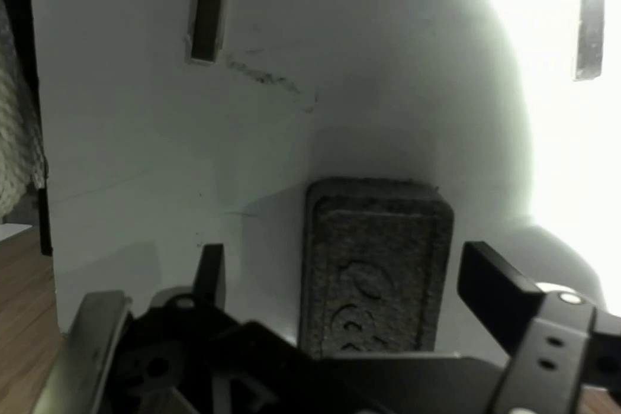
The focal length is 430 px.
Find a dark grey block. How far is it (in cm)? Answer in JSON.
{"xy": [376, 266], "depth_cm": 17.0}
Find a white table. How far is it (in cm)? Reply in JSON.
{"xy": [125, 130], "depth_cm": 18.2}
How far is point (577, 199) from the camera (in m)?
0.17
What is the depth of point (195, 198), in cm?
18.6
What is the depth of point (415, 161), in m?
0.17
